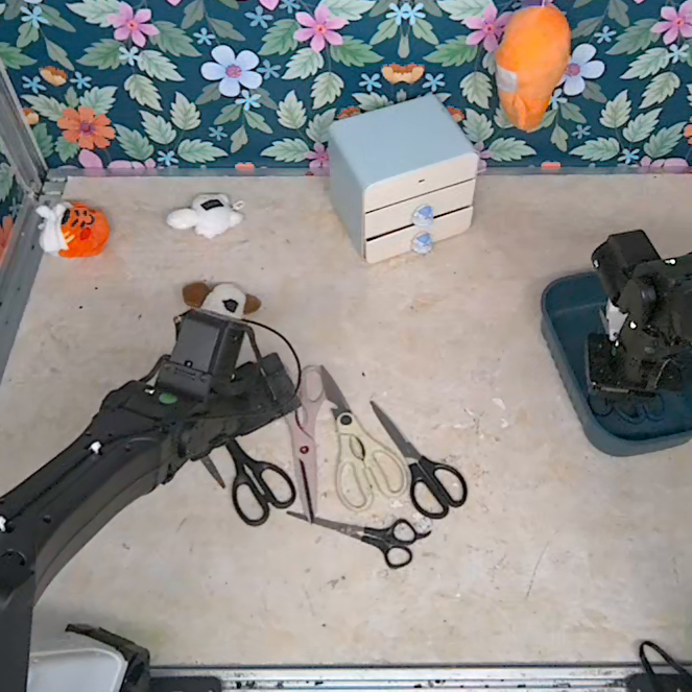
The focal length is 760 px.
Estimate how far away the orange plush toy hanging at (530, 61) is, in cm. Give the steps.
Actual span ≈ 14.7 cm
Opposite edges: (505, 112), (556, 10)
Apparent span = √((556 - 505)² + (112 - 10)²) = 114 px
Distance = focal length · actual span / apparent span = 760 · 14.7 / 114 = 98.0 cm
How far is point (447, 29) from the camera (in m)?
1.078
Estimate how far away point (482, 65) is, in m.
1.117
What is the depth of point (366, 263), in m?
1.107
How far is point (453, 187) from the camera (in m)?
1.063
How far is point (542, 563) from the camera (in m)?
0.850
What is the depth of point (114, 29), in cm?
106.3
